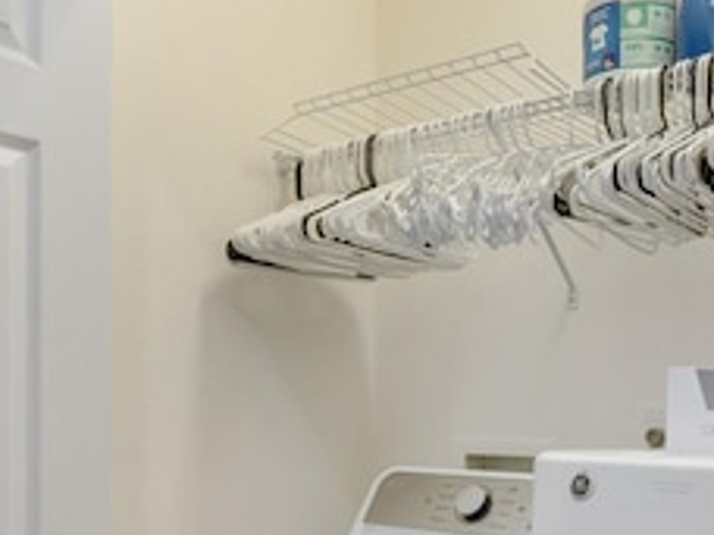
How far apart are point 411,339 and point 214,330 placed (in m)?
0.46

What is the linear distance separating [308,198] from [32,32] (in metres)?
0.59

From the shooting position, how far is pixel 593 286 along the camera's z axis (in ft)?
5.60

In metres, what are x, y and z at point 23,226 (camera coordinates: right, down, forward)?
(-0.46, -0.05, 1.31)

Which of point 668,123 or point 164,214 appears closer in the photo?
point 668,123

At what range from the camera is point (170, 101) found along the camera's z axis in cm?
174

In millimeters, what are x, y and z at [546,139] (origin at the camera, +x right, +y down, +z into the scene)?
(304, -193, 1454)

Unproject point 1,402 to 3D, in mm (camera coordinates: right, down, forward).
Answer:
(-482, 190, 1236)

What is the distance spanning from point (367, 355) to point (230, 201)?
475 mm

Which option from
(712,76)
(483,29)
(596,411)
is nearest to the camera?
(712,76)

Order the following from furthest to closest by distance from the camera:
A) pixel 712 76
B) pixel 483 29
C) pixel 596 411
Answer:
pixel 483 29 > pixel 596 411 > pixel 712 76

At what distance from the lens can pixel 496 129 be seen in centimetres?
146

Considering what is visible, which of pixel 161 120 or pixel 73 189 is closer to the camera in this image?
pixel 73 189

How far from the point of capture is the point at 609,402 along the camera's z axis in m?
1.64

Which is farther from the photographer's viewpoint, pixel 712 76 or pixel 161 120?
pixel 161 120

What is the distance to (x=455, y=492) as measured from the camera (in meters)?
1.60

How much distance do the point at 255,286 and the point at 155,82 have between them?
41 centimetres

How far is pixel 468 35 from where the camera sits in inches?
79.2

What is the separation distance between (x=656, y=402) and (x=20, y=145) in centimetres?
112

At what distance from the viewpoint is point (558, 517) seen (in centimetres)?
87

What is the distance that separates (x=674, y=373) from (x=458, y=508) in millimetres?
666

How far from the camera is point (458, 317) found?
1.90m

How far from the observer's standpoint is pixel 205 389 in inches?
66.8
